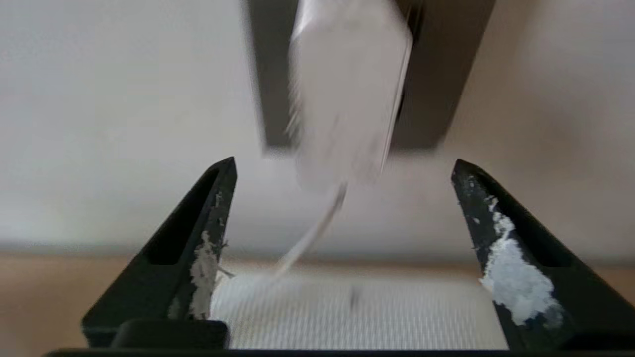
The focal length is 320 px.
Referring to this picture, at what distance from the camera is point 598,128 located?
7.18 inches

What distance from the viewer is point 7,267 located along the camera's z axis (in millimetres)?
251

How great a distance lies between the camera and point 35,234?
248 millimetres

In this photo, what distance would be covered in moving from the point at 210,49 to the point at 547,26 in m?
0.157

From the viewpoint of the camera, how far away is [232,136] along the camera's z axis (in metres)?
0.185

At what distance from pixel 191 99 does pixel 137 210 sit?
10.7cm

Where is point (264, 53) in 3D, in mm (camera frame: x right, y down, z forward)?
(-24, -57, 141)

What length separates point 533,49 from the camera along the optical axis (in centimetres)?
15.3

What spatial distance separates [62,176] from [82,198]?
2.0 cm

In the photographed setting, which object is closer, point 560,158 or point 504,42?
point 504,42

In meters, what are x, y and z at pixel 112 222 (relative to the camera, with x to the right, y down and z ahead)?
(-0.152, 0.029, 0.237)

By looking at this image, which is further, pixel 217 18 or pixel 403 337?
pixel 403 337

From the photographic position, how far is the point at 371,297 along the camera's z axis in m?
0.209

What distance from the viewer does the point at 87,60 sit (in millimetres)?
157

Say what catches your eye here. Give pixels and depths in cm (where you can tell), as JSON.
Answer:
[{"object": "dark plate", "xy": [436, 74], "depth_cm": 15.1}, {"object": "thin white cord", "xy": [312, 233]}]

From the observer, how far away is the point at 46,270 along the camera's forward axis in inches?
9.72

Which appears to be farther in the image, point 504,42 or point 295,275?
point 295,275

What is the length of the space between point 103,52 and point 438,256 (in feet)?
0.835
